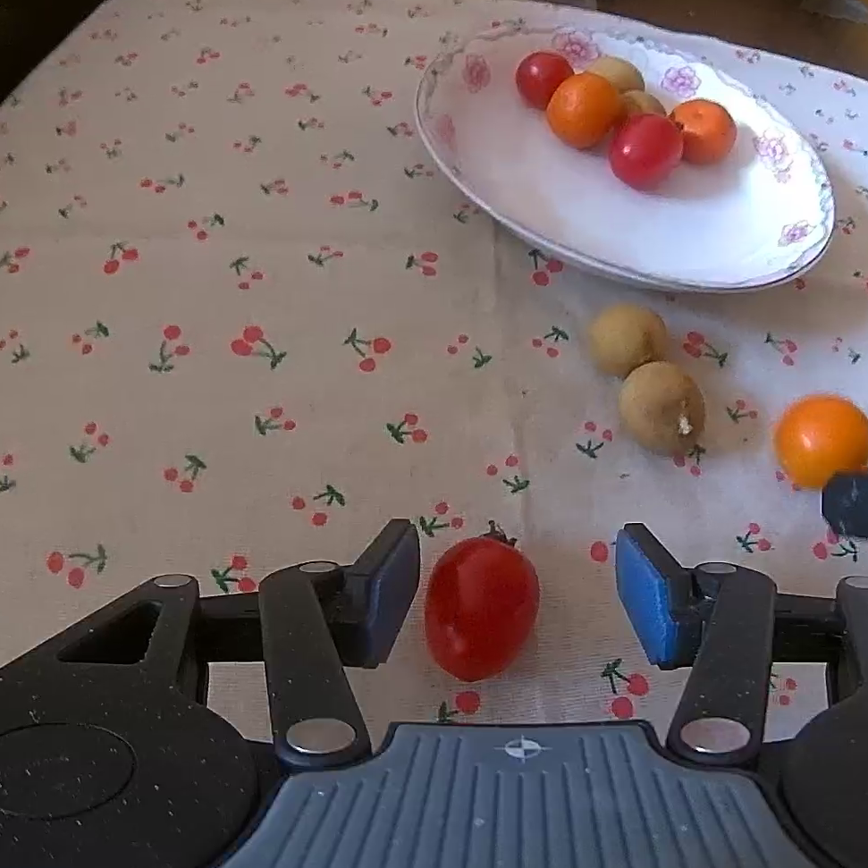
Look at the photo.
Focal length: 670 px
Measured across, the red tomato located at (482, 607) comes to 0.028 m.
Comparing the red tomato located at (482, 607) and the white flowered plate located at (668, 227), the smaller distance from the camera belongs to the red tomato.
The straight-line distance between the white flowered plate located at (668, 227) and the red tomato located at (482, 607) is 0.185 m.
